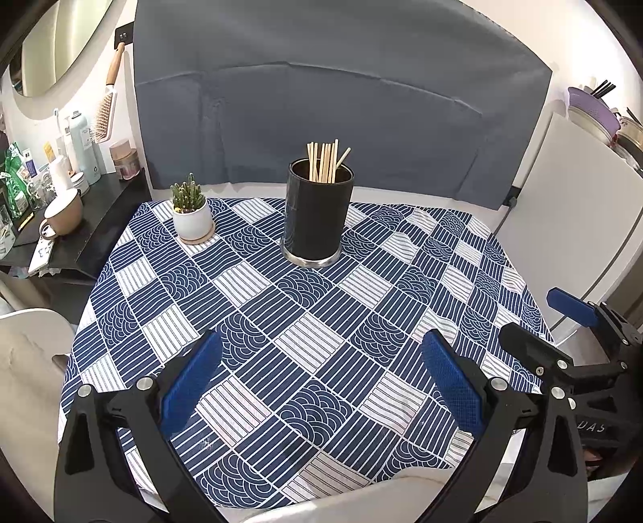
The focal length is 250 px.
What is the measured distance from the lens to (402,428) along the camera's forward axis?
0.257m

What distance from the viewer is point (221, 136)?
49.8 centimetres

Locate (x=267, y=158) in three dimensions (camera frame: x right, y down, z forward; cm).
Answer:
(-13.0, -25.3, 56.0)

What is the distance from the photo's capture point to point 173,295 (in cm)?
34.9

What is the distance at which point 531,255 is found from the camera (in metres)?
0.641

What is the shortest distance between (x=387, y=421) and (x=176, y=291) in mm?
373

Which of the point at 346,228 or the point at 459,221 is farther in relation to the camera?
the point at 459,221

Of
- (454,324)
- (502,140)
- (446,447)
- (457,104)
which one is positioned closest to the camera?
(446,447)

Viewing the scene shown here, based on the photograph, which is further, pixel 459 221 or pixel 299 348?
pixel 459 221

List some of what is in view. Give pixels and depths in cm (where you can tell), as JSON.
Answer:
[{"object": "shelf bottles", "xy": [82, 145]}, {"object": "chopstick holder", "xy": [318, 213], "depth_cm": 36.7}]

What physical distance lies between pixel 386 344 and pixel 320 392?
126mm

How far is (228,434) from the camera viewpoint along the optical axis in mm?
229

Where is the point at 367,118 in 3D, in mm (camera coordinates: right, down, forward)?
(113, -337, 508)

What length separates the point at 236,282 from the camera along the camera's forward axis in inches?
15.40

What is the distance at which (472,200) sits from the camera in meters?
0.712

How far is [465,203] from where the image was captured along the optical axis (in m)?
0.721

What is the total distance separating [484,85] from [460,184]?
33.4 centimetres

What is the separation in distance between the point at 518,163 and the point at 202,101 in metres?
0.970
